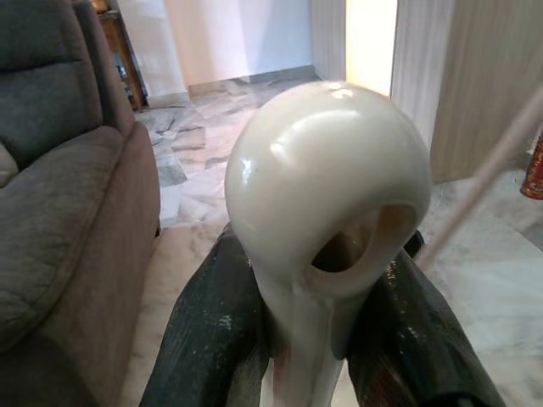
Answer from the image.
does pixel [61, 303] sit further than 360 millimeters away from the lens
Write 1 for yes and 0 for no.

1

What's the z-distance of pixel [473, 308] from the camera? Give it in mm. No need to be exact.

about 1021 millimeters

How far back from the lens is pixel [65, 286]? Give it in mm. No need to be exact.

about 578 millimeters

Roughly how far is pixel [65, 286] from pixel [5, 297] in the actual scene? Give it in mm. No need to be exact.

about 104 millimeters

What's the camera depth reading for pixel [136, 138]? Give it in mm. No need to be exact.

about 1146 millimeters

Find the depth of pixel [336, 338]. Give it in mm. No need to be exact.

about 67 millimeters

